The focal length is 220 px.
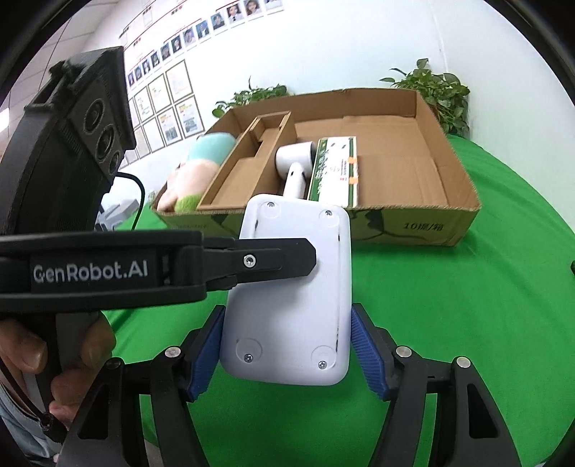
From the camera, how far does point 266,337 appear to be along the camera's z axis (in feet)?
0.33

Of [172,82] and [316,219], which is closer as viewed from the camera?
[316,219]

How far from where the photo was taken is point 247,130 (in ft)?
1.18

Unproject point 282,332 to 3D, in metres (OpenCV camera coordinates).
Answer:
(-0.002, 0.040, 0.103)

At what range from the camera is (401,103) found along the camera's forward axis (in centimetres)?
34.9

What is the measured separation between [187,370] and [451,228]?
9.46 inches

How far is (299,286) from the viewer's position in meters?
0.11

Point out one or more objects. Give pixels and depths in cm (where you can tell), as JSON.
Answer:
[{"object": "green-and-white carton", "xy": [332, 169]}, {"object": "white hair dryer", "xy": [295, 162], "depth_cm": 29.4}, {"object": "plush toy", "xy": [194, 169], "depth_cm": 30.7}, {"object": "open cardboard box", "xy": [464, 187], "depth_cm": 18.3}]

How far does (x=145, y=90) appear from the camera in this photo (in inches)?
54.46

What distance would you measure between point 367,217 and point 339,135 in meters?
0.26

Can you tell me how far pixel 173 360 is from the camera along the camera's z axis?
0.07m

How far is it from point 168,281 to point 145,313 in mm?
228

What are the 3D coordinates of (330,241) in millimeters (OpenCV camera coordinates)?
(24, -4, 120)

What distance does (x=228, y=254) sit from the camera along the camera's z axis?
0.251 ft

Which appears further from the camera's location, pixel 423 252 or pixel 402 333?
pixel 423 252

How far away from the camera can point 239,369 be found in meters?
0.10

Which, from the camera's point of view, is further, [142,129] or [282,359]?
[142,129]

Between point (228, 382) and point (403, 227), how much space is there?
0.693ft
